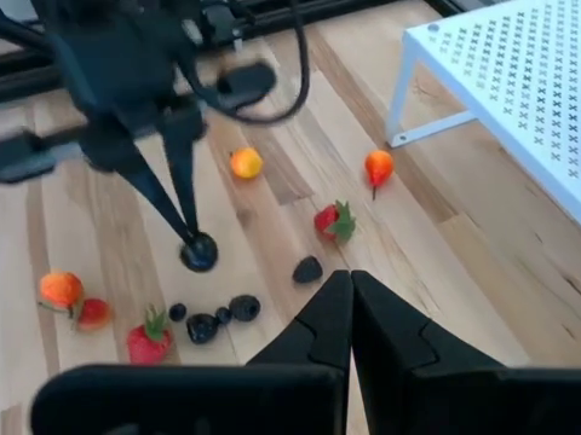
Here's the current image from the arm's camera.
Kindly provide the distance between the point at x=535, y=106 and the point at x=78, y=256.
[a] 178.0cm
[b] 85.4cm
[c] 371.2cm
[d] 40.9cm
=> d
Report the point-to-point distance between the point at x=309, y=250 and the point at x=441, y=277.
[a] 5.9cm
[b] 12.4cm
=> b
Out of the point at x=171, y=359 and the point at x=309, y=250, which one is the farther away?
[a] the point at x=171, y=359
[b] the point at x=309, y=250
=> b
What depth does the camera see the point at x=441, y=277 at?
[a] 130.9cm
[b] 252.8cm
[c] 67.8cm
[d] 35.1cm
=> d
Is it more than 90cm from the camera to the point at x=259, y=248?
[a] No
[b] Yes
=> a
